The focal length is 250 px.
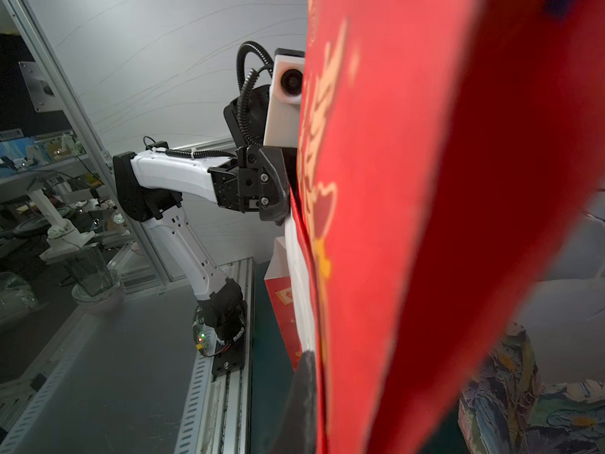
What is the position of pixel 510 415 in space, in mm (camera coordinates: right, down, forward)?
(231, 195, 276)

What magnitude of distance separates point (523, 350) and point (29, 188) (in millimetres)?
1178

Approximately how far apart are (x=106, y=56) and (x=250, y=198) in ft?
2.10

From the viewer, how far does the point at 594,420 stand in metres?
0.22

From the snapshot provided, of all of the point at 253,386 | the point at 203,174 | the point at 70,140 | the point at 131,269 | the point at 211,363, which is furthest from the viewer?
the point at 131,269

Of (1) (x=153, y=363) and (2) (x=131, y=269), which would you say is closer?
(1) (x=153, y=363)

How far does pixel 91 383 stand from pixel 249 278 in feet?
1.40

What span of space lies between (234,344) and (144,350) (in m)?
0.25

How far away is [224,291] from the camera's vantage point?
58.6 centimetres

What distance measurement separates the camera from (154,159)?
419 millimetres

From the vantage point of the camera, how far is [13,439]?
54.8 cm

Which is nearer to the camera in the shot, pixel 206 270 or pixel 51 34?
pixel 206 270

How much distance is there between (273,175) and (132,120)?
667 millimetres

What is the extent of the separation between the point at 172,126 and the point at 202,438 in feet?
2.25

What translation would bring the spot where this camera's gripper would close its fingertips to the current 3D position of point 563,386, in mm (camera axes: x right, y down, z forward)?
(215, 77, 111)

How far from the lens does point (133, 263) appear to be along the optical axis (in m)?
1.03

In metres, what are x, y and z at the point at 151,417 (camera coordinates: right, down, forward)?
(-0.300, 0.352, 0.531)

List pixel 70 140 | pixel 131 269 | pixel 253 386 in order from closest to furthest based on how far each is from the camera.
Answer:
pixel 253 386 → pixel 70 140 → pixel 131 269

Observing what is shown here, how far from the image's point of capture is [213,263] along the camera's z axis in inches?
22.43

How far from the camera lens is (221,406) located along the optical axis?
0.52 meters

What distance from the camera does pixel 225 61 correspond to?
67.2 centimetres

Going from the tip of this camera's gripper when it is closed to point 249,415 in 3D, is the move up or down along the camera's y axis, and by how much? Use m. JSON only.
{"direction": "down", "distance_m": 0.287}

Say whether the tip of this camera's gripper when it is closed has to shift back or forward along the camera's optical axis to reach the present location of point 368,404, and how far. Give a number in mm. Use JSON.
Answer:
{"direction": "back", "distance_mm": 45}

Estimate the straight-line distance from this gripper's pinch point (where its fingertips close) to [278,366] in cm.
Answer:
53.5

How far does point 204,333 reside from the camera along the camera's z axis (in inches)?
24.67

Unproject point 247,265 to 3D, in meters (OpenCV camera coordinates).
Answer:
(-0.186, 0.122, 0.895)

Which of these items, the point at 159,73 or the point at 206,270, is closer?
the point at 206,270
